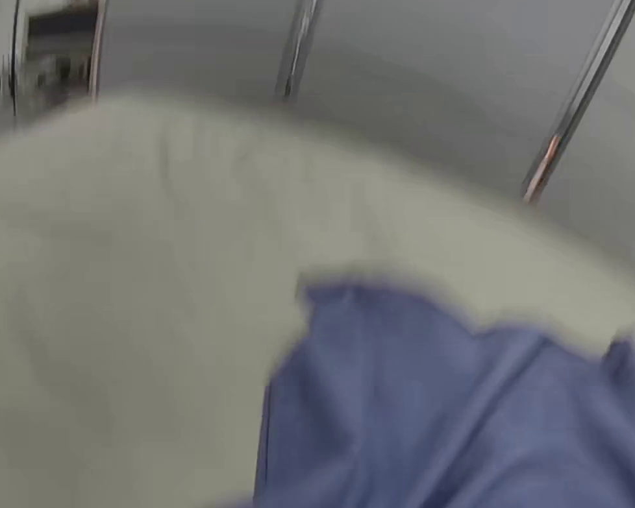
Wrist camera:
pixel (504, 169) z-depth (feet)	4.3
pixel (549, 390) z distance from camera (feet)	0.9
pixel (265, 76) depth (feet)	4.5
distance from pixel (549, 390) to pixel (317, 71) (feet)	4.5
distance from camera to pixel (147, 181) (feet)	1.5
farther item, pixel (210, 460) vs pixel (317, 71)	pixel (317, 71)
camera depth of pixel (343, 103) (feet)	4.5
